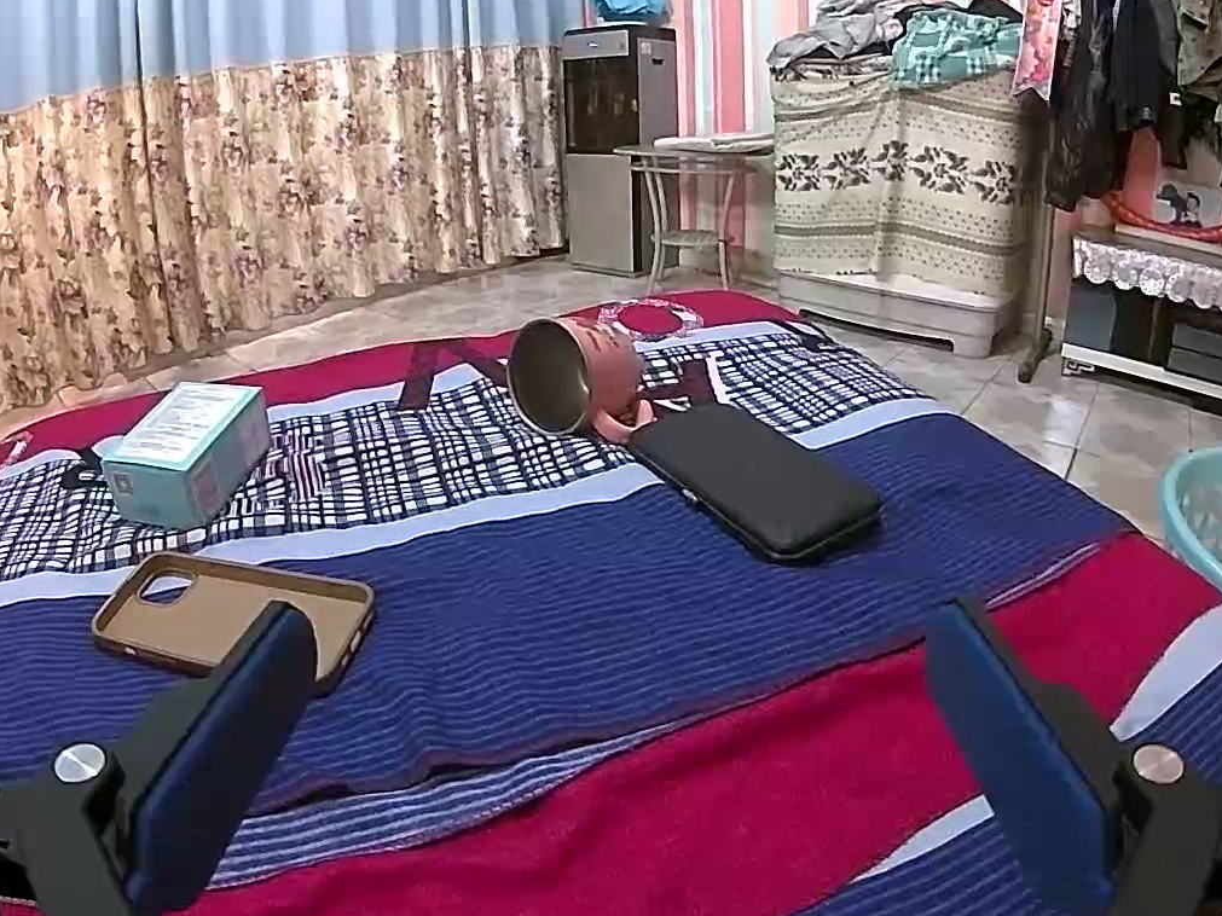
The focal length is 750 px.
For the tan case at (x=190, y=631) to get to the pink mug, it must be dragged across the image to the right.
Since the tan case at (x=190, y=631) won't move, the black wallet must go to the left in the image to meet it.
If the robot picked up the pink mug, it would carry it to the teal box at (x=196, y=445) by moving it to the left in the frame.
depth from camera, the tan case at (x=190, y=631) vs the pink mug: closer
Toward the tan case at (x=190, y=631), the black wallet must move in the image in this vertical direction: down.
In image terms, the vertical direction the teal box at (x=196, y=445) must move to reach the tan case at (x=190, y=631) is down.
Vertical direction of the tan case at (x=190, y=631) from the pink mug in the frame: down
